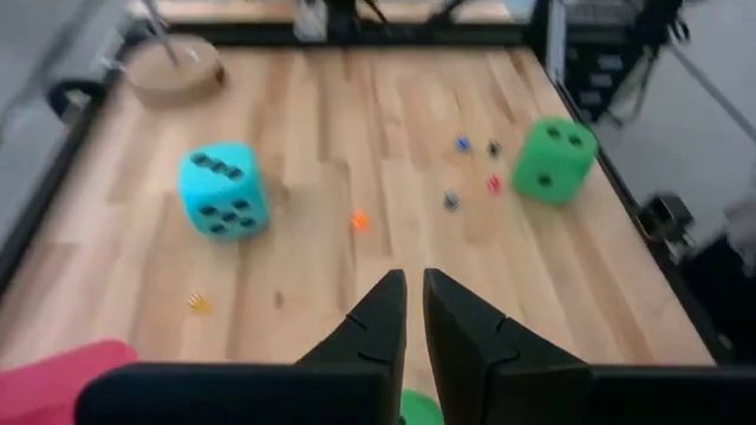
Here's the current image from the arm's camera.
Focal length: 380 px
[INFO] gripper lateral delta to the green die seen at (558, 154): Right by 20 cm
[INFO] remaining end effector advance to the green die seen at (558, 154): 36 cm
